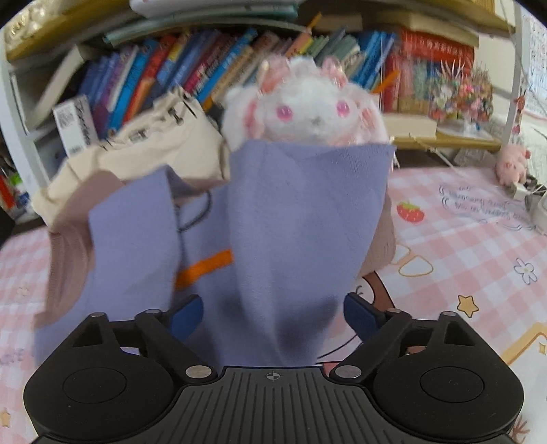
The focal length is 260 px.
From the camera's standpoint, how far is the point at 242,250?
158 millimetres

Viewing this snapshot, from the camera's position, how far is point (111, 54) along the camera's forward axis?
0.880 ft

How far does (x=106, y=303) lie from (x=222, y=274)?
0.126m

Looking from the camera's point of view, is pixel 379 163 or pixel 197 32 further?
pixel 197 32

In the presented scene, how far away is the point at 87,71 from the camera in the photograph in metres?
0.272

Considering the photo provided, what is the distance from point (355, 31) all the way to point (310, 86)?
267 mm

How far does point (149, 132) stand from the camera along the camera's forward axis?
0.313 m

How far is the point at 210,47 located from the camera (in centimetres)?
29.3

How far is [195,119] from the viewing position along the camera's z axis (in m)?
0.316

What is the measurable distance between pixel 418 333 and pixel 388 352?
2.3cm

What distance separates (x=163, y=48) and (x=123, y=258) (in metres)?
0.315

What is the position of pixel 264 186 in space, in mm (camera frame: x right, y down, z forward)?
(-7, -35, 182)

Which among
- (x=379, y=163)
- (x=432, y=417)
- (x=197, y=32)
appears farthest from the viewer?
(x=197, y=32)

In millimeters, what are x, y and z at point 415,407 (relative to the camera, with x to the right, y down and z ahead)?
(32, 39, 42)

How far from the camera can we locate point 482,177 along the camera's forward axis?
0.345m

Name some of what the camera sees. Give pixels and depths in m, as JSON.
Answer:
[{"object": "folded lilac knit garment", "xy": [291, 232], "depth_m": 0.178}]

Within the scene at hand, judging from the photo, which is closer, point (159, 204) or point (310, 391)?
point (310, 391)

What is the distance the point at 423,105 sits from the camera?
0.367 m
